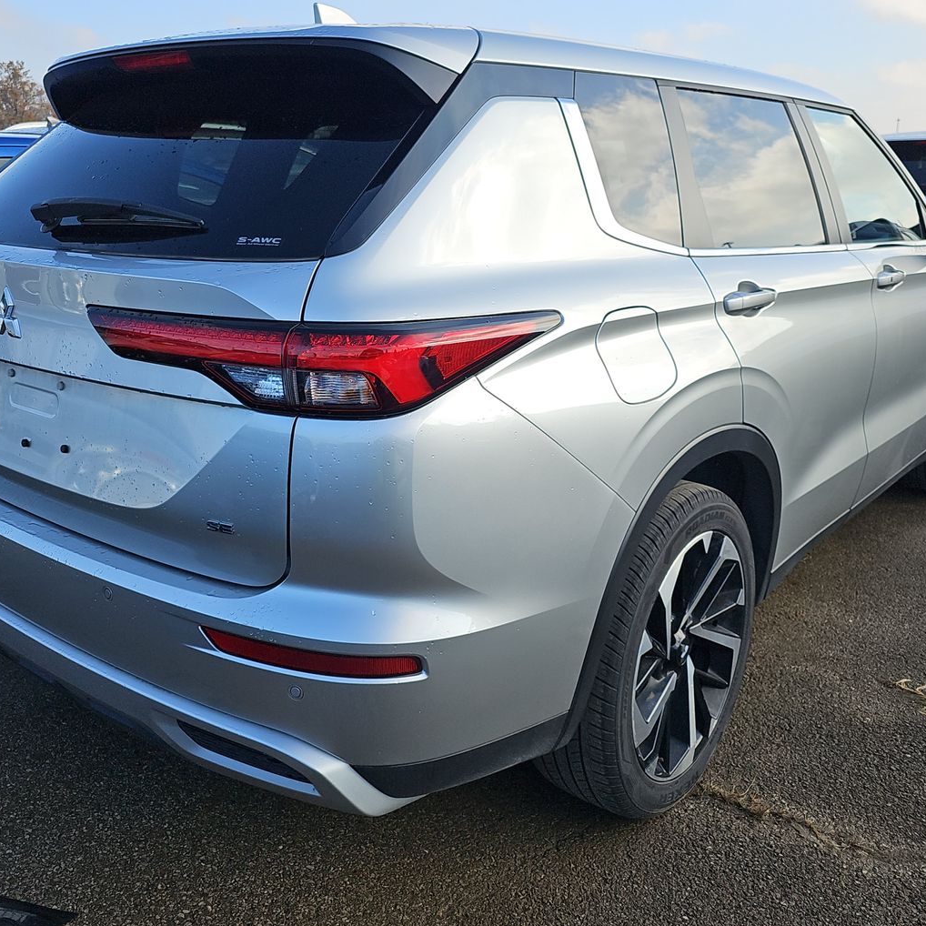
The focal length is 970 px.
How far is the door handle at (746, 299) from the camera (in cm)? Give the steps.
Edge pixels: (722, 301), (776, 298)
True size ~ 11.2 cm
Size in pixels = sqrt((776 - 722)**2 + (301 - 298)**2) = 54 px
Distance from the camera = focal length * true size / size in pixels = 970 * 11.2 / 54 = 201.2 cm
